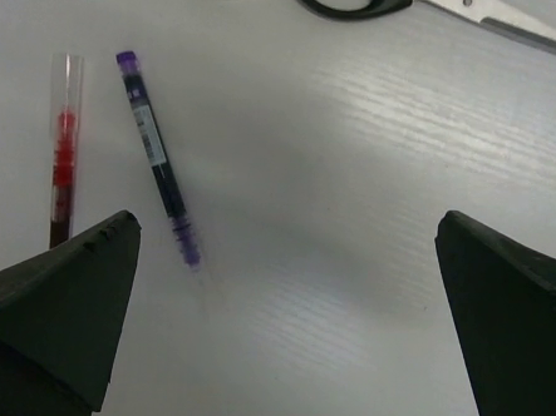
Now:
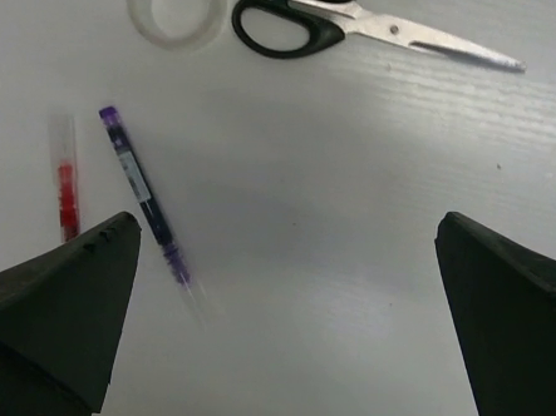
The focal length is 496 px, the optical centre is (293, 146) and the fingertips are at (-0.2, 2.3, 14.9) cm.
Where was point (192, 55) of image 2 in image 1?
[236, 3]
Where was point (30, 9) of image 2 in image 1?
out of view
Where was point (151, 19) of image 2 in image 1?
out of view
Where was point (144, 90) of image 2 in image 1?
[173, 36]
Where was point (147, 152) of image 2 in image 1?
[167, 107]
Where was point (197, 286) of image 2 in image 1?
[206, 270]
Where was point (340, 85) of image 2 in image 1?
[399, 57]
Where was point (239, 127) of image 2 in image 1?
[278, 90]
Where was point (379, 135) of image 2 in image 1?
[435, 118]
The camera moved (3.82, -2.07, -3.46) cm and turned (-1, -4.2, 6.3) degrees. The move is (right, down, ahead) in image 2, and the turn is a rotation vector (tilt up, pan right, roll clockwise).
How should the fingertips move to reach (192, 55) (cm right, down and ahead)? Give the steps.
Match in image 1: (236, 3)
Lens distortion: small
Corrected for the turn = (236, 3) rotated by (1, 4.2, -6.3) degrees = (257, 0)
Disparity in x = 257 - 192 = 65 px
Pixels from centre = 257 - 293 = -36 px
Depth = (focal length * move right - pixels from centre * move ahead) / disparity = (496 * 3.82 - (-36) * (-3.46)) / 65 = (1894.72 - 124.56) / 65 = 1770.16 / 65 = 27.2 cm
Right of the camera = (x - centre x) * depth / focal length = (192 - 293) * 27.2 / 496 = -5.5 cm
Down from the camera = (y - centre y) * depth / focal length = (55 - 146) * 27.2 / 496 = -5.0 cm
From the fingertips = (right, down, depth) - fingertips = (-5.5, -5.0, 27.2) - (-0.2, 2.3, 14.9) = (-5.3, -7.3, 12.3) cm
Would the fingertips close on that exact spot? no
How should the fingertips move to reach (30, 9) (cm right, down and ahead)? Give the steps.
Match in image 1: out of view, so can't triangulate
Depth by eye: about 28.6 cm
Right of the camera: about -15.4 cm
Down from the camera: about -8.0 cm
From the fingertips = (right, down, depth) - fingertips = (-15.4, -8.0, 28.6) - (-0.2, 2.3, 14.9) = (-15.2, -10.3, 13.7) cm
Would the fingertips close on that exact spot? no
